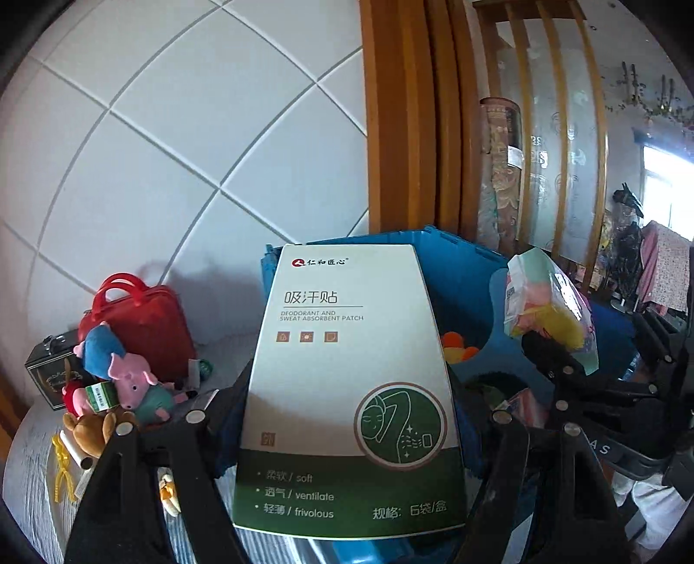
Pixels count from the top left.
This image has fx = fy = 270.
Q1. Compute the depth of the spot at column 332, row 304 in camera coordinates. In cm, please.
A1. 10.8 cm.

Q2. Is the spot at column 416, row 121 set back farther from the camera than the spot at column 492, row 267? (yes/no)
A2. Yes.

Q3. In this picture, how far from the camera is the spot at column 242, row 322? In cm, please.
A3. 76.1 cm.

Q4. How far apart, point to point, are the spot at column 492, row 267 and the spot at column 235, row 302? In cm, please.
A4. 65.9 cm.

Q5. the spot at column 388, row 341 further than 5 cm from cam
(yes/no)
A5. Yes.

Q6. When you look at this picture and think about how far things are from the camera, which would you say is nearer, the spot at column 235, row 302 or the spot at column 376, row 421?
A6. The spot at column 376, row 421.

